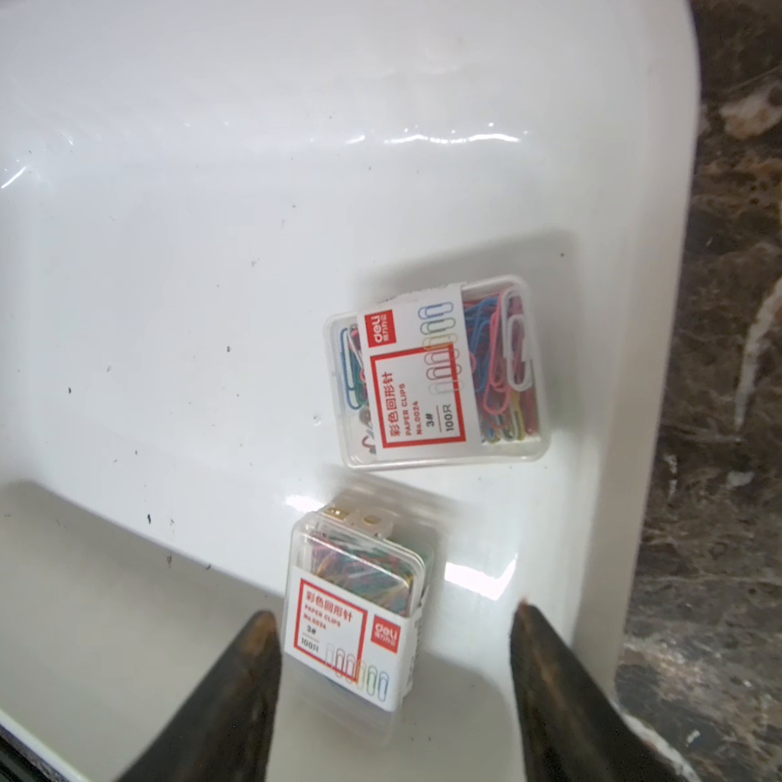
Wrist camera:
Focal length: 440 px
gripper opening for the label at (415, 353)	3 cm.
